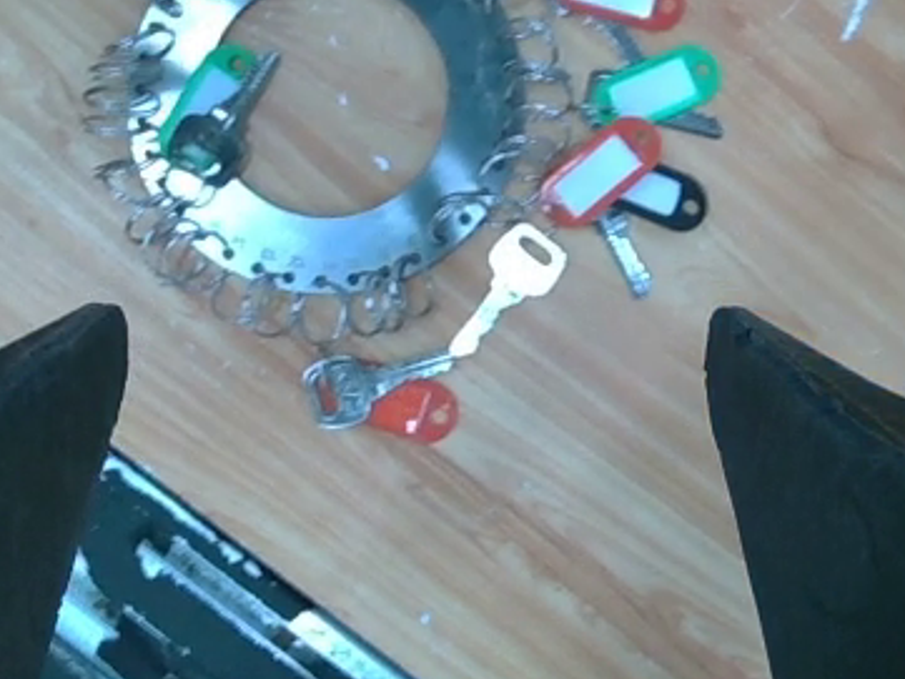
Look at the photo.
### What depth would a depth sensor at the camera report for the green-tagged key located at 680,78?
354 millimeters

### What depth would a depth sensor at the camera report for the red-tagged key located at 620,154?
345 millimeters

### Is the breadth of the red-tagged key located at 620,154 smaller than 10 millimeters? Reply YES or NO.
NO

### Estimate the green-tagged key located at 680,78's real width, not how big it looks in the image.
23 millimeters

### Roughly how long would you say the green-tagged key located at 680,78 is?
50 millimeters

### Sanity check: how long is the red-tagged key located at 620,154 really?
48 millimeters

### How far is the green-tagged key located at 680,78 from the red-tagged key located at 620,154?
38 millimeters

